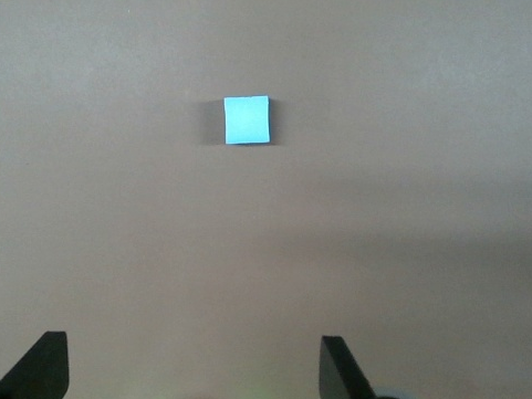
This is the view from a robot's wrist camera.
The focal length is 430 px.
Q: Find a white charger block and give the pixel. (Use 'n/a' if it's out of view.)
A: n/a
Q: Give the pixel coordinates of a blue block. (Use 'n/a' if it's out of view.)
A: (248, 119)
